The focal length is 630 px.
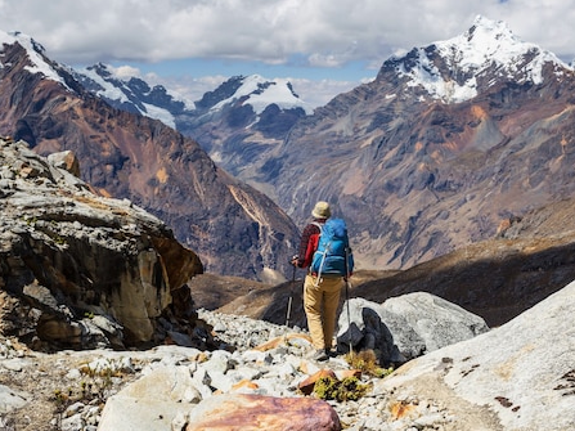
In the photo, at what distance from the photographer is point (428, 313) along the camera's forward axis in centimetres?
2031

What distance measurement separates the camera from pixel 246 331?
32.5m

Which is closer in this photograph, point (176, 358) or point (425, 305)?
point (176, 358)

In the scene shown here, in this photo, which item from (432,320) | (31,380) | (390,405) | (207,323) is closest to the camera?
(390,405)

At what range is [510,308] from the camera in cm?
6961

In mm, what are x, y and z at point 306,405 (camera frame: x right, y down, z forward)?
(272, 2666, 8833)

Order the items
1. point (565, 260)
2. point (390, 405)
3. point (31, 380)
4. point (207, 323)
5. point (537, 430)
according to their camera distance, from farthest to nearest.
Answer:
point (565, 260) > point (207, 323) > point (31, 380) > point (390, 405) > point (537, 430)

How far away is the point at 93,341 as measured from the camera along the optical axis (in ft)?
58.5

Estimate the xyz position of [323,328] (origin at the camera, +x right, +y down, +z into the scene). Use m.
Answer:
(0.85, 2.67, 14.89)

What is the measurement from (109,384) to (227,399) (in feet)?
10.6

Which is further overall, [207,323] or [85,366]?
[207,323]

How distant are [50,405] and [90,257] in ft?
33.8

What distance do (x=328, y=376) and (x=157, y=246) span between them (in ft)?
46.6

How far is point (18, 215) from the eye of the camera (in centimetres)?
1854

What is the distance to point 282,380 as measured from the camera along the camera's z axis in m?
11.2

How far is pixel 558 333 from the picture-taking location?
31.6ft

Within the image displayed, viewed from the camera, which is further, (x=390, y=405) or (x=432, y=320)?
(x=432, y=320)

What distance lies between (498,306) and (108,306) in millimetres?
60763

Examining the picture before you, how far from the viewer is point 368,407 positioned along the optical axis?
964cm

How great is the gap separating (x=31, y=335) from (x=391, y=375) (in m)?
9.28

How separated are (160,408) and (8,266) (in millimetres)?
9138

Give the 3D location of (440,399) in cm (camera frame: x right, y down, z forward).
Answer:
(227, 273, 923)

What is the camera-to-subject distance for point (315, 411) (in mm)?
8738
